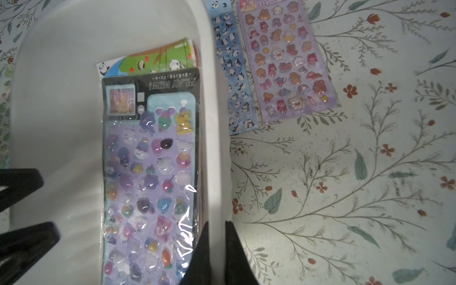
For the gripper to line up with the purple sticker sheet near (295,91), what vertical move in the tool frame is needed? (in millimeters) Return JSON. Count down as positive.
=> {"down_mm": -44}
Tell me the sideways distance I'd have to cover to line up with the purple sticker sheet near (295,91). (in millimeters) Return JSON. Positive means right.
=> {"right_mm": 103}
Give the depth of the purple sticker sheet near (295,91) relative to the camera. (in millimeters) Return JSON.
=> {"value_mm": 224}
